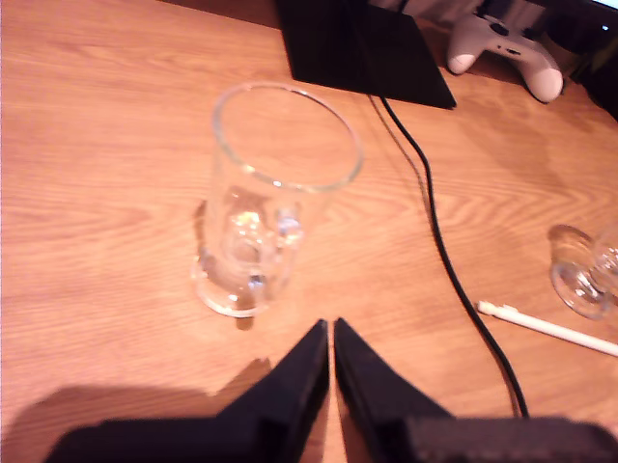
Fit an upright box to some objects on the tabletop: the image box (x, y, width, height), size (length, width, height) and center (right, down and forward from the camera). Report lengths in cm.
1. clear glass mug: [191, 83, 172, 234]; [6.2, 6.1, 11.6]; [-2.4, -0.6, 22.0] cm

